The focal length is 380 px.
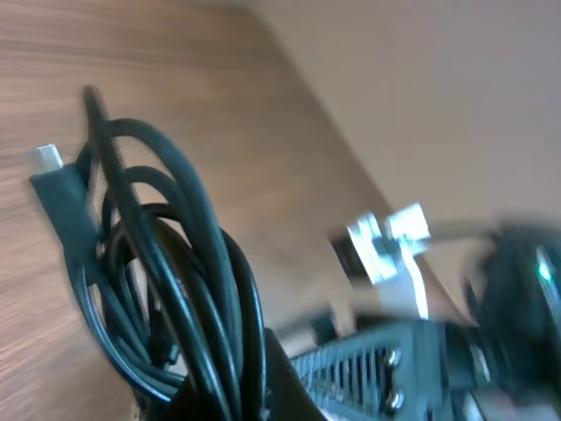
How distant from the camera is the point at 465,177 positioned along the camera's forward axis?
0.752 m

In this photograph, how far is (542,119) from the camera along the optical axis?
0.673 m

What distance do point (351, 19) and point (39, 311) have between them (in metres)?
0.739

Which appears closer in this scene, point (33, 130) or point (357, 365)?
point (357, 365)

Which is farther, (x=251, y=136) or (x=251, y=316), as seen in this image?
(x=251, y=136)

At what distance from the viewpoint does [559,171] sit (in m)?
0.683

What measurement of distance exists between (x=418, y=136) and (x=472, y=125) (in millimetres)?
93

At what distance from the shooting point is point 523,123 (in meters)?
0.687

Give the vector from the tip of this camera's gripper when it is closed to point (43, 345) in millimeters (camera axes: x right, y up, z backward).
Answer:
(-169, -68, -175)

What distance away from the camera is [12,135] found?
32.2 cm

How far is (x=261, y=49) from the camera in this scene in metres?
0.751

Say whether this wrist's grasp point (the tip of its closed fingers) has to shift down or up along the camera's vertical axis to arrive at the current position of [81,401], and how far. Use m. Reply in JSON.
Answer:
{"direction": "down", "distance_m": 0.110}

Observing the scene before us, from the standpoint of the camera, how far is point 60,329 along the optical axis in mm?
282

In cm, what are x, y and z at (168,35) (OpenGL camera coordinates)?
(-16.9, 26.5, -55.9)

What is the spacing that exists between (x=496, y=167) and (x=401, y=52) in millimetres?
276

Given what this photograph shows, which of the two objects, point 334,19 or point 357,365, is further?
point 334,19

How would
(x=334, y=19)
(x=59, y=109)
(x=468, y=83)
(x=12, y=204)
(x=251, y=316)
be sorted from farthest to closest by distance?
(x=334, y=19), (x=468, y=83), (x=59, y=109), (x=12, y=204), (x=251, y=316)

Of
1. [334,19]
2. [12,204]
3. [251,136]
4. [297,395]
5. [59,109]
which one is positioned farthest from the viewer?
[334,19]

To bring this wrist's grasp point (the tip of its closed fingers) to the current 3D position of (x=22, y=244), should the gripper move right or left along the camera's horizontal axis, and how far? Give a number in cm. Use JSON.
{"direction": "left", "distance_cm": 20.0}

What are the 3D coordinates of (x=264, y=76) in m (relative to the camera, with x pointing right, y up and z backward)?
(-0.031, 0.250, -0.708)

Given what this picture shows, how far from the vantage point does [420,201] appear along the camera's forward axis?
2.645 feet

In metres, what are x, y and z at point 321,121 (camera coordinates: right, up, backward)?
(0.083, 0.183, -0.789)

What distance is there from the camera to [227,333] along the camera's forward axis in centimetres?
7.6

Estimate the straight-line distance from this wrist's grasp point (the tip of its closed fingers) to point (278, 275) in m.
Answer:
0.396

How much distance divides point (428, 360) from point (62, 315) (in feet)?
0.869

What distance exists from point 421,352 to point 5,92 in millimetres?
404

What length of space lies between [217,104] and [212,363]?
1.760 feet
